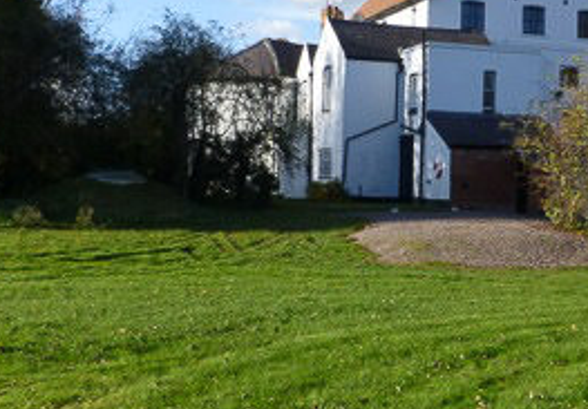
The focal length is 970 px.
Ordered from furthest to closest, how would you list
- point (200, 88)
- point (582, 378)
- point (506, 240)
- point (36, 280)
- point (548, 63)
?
point (548, 63) → point (200, 88) → point (506, 240) → point (36, 280) → point (582, 378)

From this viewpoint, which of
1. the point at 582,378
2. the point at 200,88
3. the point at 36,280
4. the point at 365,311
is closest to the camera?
the point at 582,378

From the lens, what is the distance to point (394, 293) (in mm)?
15629

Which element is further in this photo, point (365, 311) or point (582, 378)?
point (365, 311)

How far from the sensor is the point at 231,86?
3253 cm

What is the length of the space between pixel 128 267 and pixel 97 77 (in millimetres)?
13459

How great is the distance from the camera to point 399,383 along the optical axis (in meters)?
8.77

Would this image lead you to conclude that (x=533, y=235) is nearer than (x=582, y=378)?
No

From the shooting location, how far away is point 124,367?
31.8 ft

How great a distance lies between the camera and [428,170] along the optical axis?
3846 centimetres

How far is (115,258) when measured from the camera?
21.5m

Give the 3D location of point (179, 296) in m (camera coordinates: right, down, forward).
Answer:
(-1.71, 1.38, 15.10)

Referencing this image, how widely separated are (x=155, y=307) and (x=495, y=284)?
697 cm

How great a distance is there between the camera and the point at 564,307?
13680mm

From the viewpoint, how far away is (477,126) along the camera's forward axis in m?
38.0

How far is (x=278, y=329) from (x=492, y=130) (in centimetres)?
2755

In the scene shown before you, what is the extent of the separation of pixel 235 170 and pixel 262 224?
13.1ft

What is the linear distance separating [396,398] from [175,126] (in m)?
26.0

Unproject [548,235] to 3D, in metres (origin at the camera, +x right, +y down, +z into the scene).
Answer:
(6.69, 0.83, 25.04)

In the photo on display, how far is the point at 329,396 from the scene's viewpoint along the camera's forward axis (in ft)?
27.3

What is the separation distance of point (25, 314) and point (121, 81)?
2107cm

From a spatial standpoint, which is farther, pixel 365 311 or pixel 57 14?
pixel 57 14

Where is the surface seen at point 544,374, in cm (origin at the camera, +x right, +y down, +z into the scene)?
(236, 160, 905)
